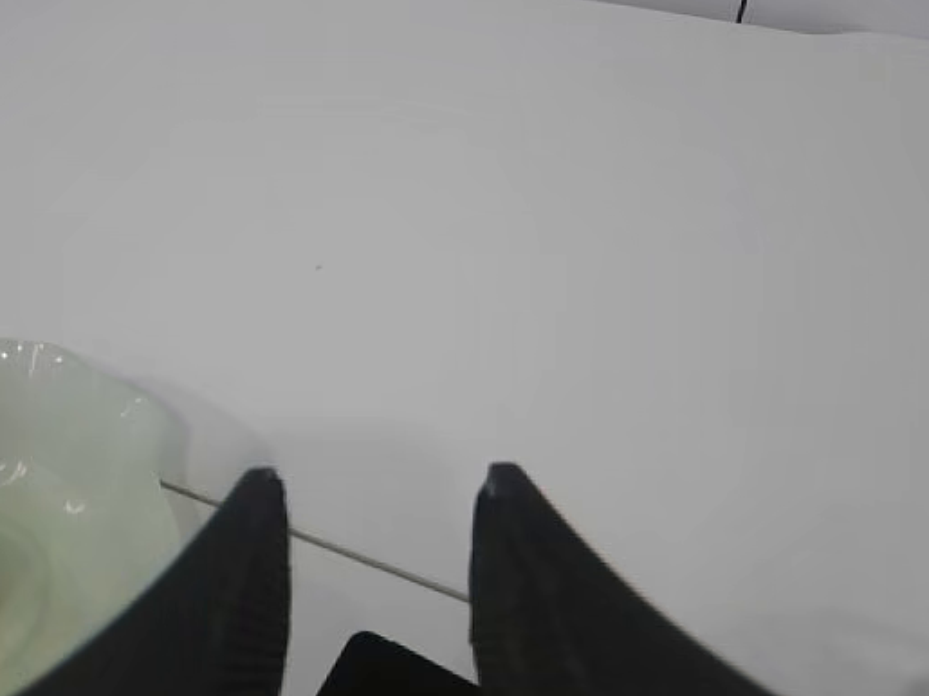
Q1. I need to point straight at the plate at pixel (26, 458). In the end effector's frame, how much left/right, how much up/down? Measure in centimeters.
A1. left: 16.0, down: 16.6

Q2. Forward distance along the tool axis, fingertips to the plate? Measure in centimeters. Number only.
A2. 25.7

